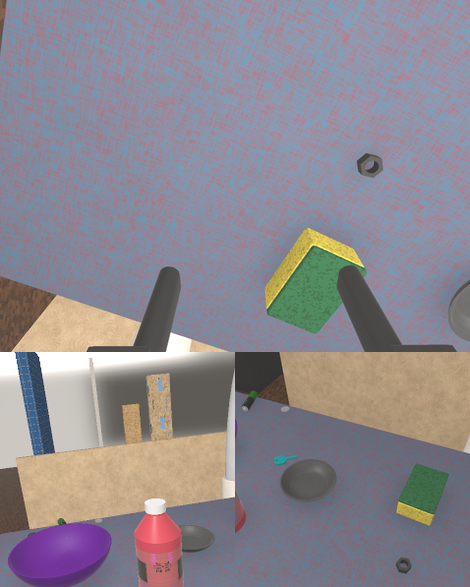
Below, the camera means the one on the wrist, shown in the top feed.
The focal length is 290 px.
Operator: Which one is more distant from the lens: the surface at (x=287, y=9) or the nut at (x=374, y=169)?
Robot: The nut at (x=374, y=169)
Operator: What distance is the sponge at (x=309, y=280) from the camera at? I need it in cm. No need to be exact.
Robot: About 28 cm
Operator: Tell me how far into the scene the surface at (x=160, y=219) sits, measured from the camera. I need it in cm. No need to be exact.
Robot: About 30 cm
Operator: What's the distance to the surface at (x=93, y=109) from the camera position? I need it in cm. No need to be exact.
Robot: About 26 cm
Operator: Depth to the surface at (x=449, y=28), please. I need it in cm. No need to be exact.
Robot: About 23 cm
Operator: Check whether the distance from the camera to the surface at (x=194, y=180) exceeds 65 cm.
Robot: No
